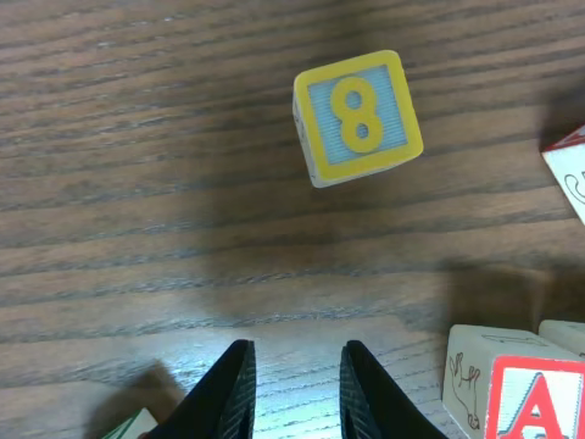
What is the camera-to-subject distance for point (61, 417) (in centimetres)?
13.6

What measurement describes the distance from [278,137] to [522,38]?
0.301 ft

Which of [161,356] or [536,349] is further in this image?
[161,356]

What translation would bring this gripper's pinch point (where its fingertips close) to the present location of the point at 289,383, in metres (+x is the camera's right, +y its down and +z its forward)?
(-0.001, 0.023, 0.042)

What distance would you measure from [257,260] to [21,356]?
0.288 ft

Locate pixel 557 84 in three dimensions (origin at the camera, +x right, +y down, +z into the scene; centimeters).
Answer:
(9.3, -4.7, 13.7)

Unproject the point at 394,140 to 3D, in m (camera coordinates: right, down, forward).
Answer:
(0.027, -0.021, 0.106)

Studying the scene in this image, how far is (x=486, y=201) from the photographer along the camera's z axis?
0.450 ft

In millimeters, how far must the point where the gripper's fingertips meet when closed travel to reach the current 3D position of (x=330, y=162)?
51

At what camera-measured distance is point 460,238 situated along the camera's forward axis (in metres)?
0.14

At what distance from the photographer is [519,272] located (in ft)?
0.45

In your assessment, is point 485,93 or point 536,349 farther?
point 485,93

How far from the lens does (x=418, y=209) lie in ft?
0.45

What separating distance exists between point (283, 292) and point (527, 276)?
0.09m

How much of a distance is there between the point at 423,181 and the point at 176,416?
10.8cm

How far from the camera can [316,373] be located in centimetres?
13.7

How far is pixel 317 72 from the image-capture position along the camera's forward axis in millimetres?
105

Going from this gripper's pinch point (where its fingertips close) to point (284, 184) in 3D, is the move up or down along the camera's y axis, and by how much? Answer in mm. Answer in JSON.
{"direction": "up", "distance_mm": 46}

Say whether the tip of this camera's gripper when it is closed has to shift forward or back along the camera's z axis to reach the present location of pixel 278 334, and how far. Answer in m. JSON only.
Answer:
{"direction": "forward", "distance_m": 0.041}

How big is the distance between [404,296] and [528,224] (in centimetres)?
5.1

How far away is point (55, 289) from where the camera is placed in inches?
5.32

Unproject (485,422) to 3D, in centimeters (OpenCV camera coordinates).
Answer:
(5.4, 5.7, 10.9)

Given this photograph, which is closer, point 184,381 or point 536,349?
point 536,349

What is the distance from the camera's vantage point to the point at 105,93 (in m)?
0.13
